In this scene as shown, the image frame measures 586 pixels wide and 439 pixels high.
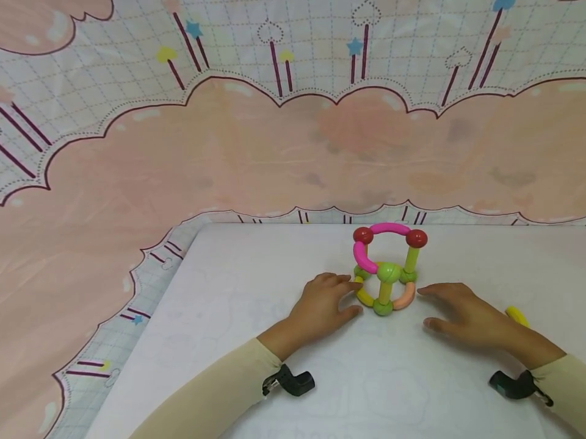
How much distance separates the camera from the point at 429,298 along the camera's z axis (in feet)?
1.687

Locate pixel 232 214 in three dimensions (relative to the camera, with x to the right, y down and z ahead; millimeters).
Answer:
(-142, -13, 720)

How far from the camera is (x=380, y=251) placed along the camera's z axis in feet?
2.450

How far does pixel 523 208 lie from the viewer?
0.553 m

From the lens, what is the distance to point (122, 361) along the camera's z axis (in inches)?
22.38

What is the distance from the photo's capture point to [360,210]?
638mm

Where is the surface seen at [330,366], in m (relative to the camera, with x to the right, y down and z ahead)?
(0.060, 0.264, 0.469)

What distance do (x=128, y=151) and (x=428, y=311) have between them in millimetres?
585

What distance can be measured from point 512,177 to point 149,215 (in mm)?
685

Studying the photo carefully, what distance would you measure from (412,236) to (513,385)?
26.3 centimetres

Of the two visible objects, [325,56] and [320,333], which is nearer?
[325,56]

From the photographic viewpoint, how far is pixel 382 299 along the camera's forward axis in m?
0.479

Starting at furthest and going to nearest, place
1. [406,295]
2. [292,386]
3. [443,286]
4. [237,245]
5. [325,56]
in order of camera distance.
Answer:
1. [237,245]
2. [406,295]
3. [443,286]
4. [292,386]
5. [325,56]

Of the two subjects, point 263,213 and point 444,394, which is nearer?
point 444,394

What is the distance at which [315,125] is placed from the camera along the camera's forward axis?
1.543ft

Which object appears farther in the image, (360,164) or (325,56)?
(360,164)

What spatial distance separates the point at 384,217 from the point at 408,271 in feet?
0.528

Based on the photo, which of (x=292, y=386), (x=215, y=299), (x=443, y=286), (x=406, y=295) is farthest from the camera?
(x=215, y=299)

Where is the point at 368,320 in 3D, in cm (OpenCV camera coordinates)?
(13.5, 19.9, 50.8)

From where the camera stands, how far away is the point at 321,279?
0.524 m

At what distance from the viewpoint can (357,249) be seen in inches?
18.28

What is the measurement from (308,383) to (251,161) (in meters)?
0.420

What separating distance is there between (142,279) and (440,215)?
63.0cm
